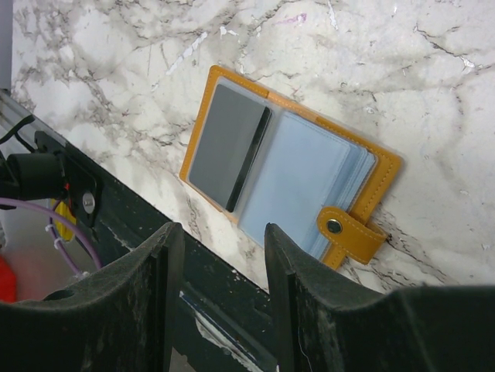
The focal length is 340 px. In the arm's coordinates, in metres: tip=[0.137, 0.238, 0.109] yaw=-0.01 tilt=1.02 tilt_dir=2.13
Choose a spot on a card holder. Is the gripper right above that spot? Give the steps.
Card holder: pixel (284, 170)
Where the gripper would land: (311, 210)
Gap right in the picture ≈ -0.020 m
Gap up in the picture ≈ 0.025 m
Picture right, in the arm's axes = (cos(yaw), sin(yaw)) = (cos(-0.01), sin(-0.01)) = (1.000, -0.010)
Picture up, in the arm's axes = (-sin(yaw), cos(yaw)) = (0.010, 1.000)
Move = gap right × picture right + gap up × picture up = -0.020 × (1.000, -0.010) + 0.025 × (0.010, 1.000) = (-0.020, 0.025) m
Target = tip + move = (0.137, 0.238) + (-0.020, 0.025) = (0.117, 0.263) m
Distance to move = √((-0.020)² + 0.025²) = 0.032 m
Lined up (within 0.02 m)? 0.032 ≥ 0.02, so no
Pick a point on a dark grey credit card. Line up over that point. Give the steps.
Dark grey credit card: pixel (238, 116)
Where the gripper would land: (311, 210)
Gap right in the picture ≈ -0.061 m
Gap up in the picture ≈ 0.063 m
Picture right, in the arm's axes = (cos(yaw), sin(yaw)) = (cos(-0.01), sin(-0.01)) = (1.000, -0.010)
Picture up, in the arm's axes = (-sin(yaw), cos(yaw)) = (0.010, 1.000)
Move = gap right × picture right + gap up × picture up = -0.061 × (1.000, -0.010) + 0.063 × (0.010, 1.000) = (-0.060, 0.064) m
Target = tip + move = (0.137, 0.238) + (-0.060, 0.064) = (0.077, 0.302) m
Distance to move = √((-0.060)² + 0.064²) = 0.088 m
Already lined up (within 0.02 m)? 0.088 ≥ 0.02, so no
